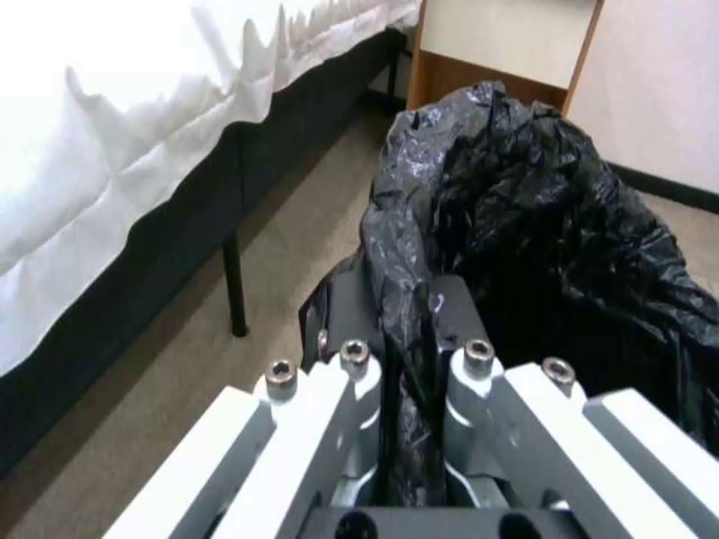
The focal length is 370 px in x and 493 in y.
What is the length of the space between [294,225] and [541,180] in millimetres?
772

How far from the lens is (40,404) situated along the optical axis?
0.305m

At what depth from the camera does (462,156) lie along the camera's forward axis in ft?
0.465

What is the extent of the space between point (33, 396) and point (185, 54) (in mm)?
243

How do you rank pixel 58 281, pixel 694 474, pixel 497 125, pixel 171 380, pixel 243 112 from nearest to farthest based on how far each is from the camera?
1. pixel 694 474
2. pixel 497 125
3. pixel 58 281
4. pixel 243 112
5. pixel 171 380

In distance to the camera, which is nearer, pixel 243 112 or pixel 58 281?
pixel 58 281

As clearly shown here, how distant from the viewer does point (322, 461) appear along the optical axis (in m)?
0.072

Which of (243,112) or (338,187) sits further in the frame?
(338,187)

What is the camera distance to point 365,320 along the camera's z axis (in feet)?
0.343

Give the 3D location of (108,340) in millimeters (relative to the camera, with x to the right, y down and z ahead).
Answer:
(-248, 54, 358)

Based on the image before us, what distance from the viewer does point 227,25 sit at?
320 mm

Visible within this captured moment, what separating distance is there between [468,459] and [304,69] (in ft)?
1.680

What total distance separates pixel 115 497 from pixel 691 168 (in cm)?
159.3

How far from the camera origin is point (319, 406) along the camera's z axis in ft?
0.255

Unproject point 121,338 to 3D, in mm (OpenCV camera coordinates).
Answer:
(-246, 55, 376)

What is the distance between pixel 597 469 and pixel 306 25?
49.2 centimetres

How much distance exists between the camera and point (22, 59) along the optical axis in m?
0.182

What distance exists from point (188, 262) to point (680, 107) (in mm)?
1398

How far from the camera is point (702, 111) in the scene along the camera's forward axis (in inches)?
42.68

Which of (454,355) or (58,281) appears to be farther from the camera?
(58,281)

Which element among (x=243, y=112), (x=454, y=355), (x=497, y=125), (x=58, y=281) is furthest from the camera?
(x=243, y=112)

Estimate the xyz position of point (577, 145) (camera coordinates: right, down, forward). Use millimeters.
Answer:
(95, -40, 159)

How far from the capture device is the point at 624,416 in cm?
7.5
